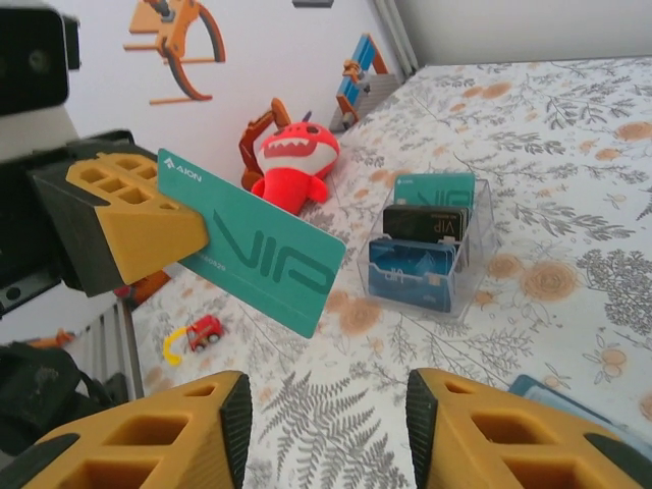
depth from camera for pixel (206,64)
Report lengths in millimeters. Seen from the camera, pixel (206,64) lies at a depth of 672mm.
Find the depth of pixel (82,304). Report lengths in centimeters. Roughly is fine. The estimated depth of pixel (82,304) from the camera is 70cm.
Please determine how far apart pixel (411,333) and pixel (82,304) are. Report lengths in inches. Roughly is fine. The Euclidean distance from pixel (411,333) to pixel (82,304) measures 24in.
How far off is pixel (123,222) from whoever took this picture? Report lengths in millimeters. Pixel (123,222) is at a depth of 156mm.
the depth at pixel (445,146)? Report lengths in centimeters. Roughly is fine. From the lens, pixel (445,146) is about 54cm away.
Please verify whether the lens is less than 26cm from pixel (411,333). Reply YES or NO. NO
